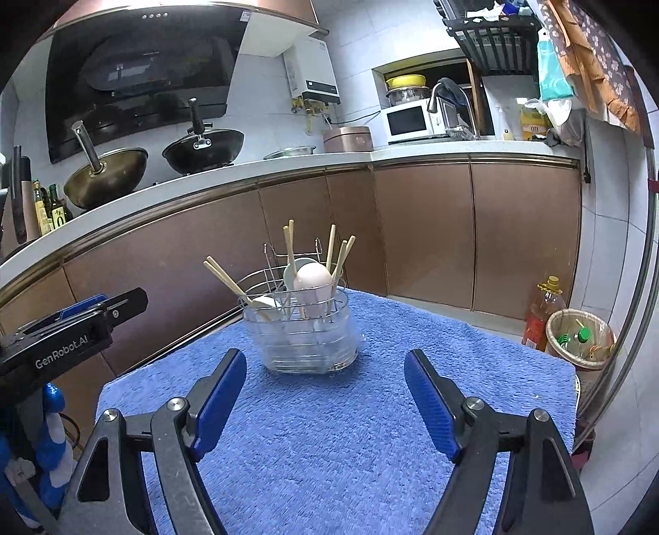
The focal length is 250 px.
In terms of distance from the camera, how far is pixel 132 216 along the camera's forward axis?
42.6cm

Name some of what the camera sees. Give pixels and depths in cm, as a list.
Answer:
- utensil holder (303, 329): 29.8 cm

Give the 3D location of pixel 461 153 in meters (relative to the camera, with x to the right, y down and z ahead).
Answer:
(0.501, -0.491, 0.747)

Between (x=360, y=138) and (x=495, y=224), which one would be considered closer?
(x=495, y=224)

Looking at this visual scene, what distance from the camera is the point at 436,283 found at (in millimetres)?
1073

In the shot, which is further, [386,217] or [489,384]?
[386,217]

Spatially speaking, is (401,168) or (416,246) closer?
(401,168)

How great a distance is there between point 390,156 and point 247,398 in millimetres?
1022

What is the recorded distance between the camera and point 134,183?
592 mm

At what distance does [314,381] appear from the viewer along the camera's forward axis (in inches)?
12.73

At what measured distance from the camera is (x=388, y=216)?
110.1 centimetres

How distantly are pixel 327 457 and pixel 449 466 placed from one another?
122 millimetres

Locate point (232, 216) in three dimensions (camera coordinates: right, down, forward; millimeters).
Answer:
(-249, -184, 624)

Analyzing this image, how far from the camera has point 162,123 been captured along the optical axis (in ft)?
2.569

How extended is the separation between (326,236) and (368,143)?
2.749 ft

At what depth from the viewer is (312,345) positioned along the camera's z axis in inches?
12.08

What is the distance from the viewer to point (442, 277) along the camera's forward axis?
1038mm

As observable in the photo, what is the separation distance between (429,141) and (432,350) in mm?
1394
